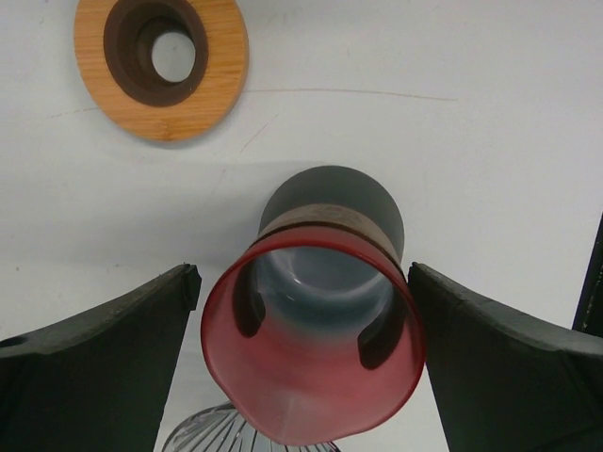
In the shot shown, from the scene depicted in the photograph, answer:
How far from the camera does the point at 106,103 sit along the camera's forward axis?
21.3cm

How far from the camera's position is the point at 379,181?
0.749ft

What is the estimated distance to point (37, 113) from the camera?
244mm

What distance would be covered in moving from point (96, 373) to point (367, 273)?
184 mm

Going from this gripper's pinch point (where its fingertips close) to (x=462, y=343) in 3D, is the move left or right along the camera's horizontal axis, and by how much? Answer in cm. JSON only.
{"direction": "right", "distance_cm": 4.5}

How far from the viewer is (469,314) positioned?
9.5cm

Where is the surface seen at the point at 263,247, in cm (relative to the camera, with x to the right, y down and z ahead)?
(-1.3, 0.6, 11.4)

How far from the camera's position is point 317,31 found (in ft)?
0.690

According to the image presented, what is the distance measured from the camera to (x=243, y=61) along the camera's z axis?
0.198 metres

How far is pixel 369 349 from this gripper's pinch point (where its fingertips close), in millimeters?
44

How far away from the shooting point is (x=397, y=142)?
0.725 feet

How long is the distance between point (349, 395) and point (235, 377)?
4.4 cm

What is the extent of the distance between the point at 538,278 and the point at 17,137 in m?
0.360

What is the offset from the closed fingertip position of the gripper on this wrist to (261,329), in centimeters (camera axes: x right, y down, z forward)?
(-1.7, 2.6, 1.2)

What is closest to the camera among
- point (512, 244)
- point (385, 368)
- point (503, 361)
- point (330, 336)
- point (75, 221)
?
point (503, 361)

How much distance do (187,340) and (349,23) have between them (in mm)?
240

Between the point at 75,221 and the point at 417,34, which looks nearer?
the point at 417,34

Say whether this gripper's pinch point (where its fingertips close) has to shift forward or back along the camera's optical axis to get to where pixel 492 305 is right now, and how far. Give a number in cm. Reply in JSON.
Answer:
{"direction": "back", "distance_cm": 5.0}

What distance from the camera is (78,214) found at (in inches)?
10.23

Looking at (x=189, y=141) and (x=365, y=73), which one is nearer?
(x=365, y=73)

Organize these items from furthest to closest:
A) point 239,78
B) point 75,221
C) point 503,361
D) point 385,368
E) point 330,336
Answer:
point 75,221
point 239,78
point 330,336
point 385,368
point 503,361

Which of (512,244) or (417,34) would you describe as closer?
(417,34)

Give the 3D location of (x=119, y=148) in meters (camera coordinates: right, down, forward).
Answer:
(-0.124, -0.054, 0.244)

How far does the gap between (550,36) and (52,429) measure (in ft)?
0.864

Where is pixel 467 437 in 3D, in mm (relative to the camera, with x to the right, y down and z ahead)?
(44, 56, 97)

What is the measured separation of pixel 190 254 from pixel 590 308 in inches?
10.51

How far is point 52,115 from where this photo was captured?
9.58 inches
